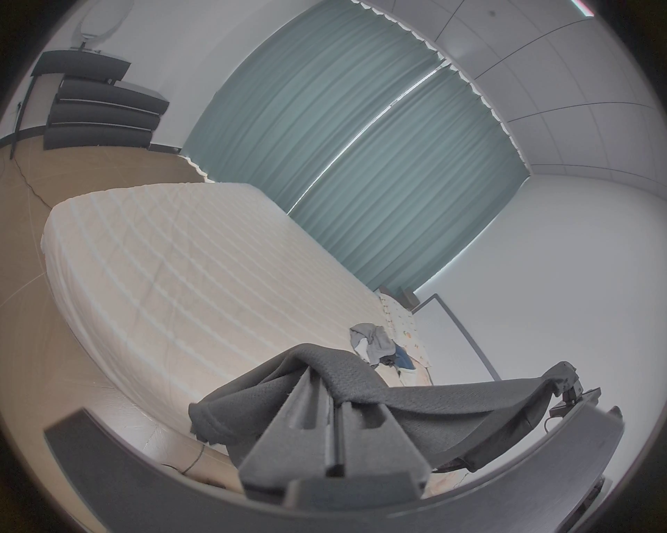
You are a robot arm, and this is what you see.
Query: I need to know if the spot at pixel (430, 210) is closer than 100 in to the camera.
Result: Yep.
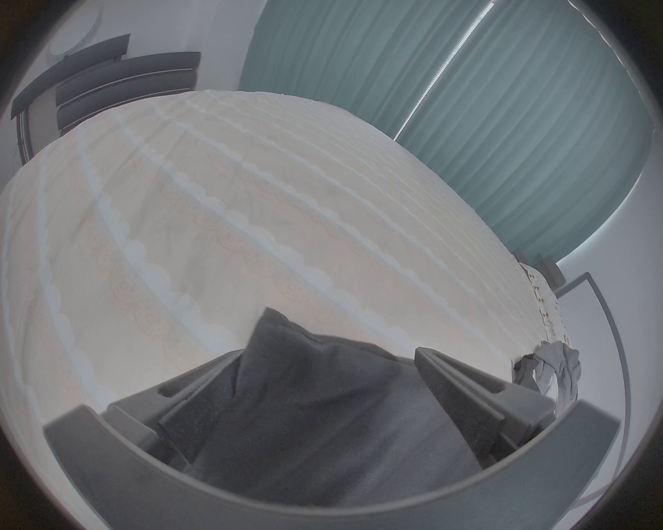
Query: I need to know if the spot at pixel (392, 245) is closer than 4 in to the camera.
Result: Nope.
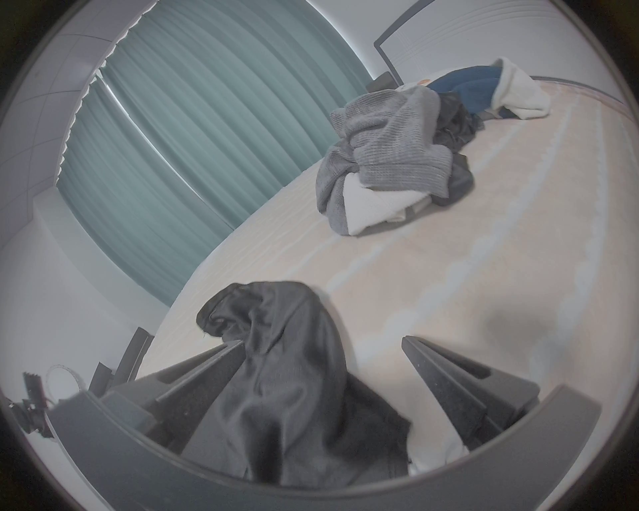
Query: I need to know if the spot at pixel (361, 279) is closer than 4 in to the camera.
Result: Nope.
